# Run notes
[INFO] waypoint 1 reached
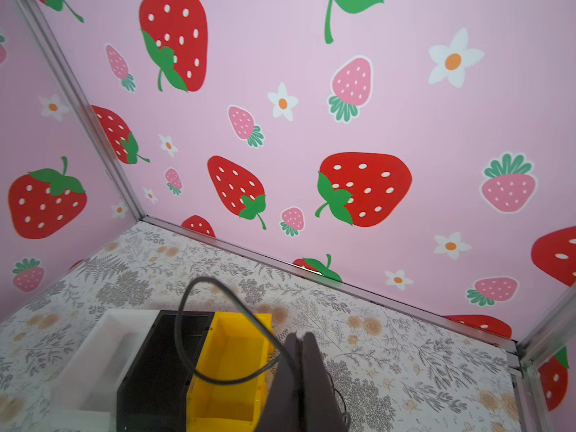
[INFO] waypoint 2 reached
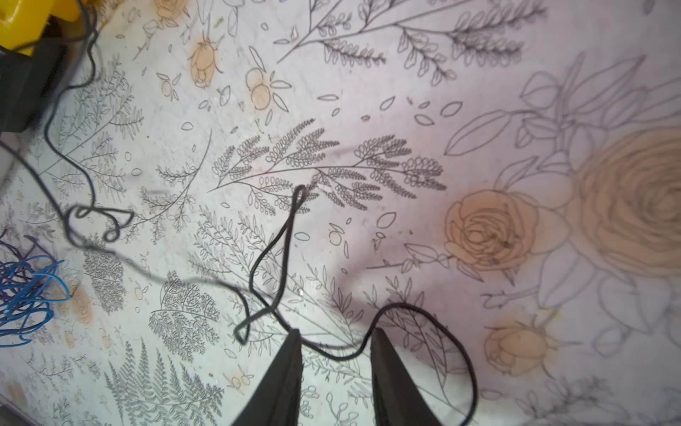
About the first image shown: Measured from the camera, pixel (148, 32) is 20.0 inches away.
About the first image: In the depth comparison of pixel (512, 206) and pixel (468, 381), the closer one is pixel (512, 206).
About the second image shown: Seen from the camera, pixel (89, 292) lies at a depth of 7.9 inches.
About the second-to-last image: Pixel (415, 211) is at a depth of 17.7 inches.
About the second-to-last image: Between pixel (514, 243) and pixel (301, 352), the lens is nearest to pixel (301, 352).
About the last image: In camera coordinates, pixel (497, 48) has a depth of 2.8 inches.
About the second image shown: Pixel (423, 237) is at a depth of 3.5 inches.
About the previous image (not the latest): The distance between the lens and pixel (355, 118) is 16.1 inches.
